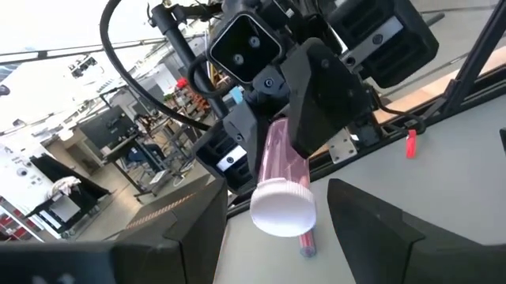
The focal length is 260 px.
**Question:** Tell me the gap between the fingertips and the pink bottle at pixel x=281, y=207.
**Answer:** 1.3 centimetres.

